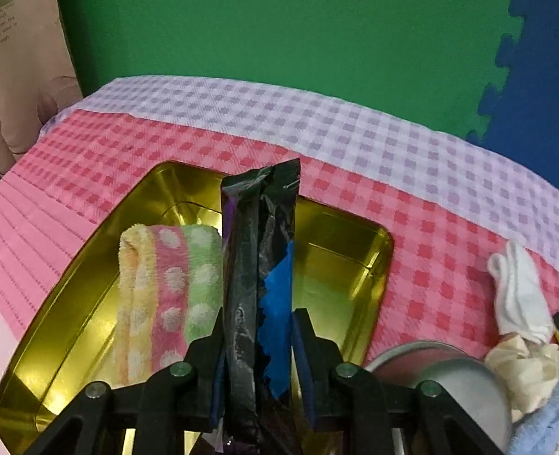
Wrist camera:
Report the depth value at the steel bowl seen at column 456, row 387. Measure in cm.
=> about 11.0 cm
Report the depth value at pixel column 233, row 38. Measure in cm.
=> about 34.3 cm
Report the depth value at the folded spotted towel seen at column 170, row 290. Measure in cm.
=> about 15.4 cm
Report the depth value at the packet seen at column 256, row 327. Measure in cm.
=> about 9.0 cm
Report the depth value at pixel column 475, row 373. Measure in cm.
=> about 11.4 cm
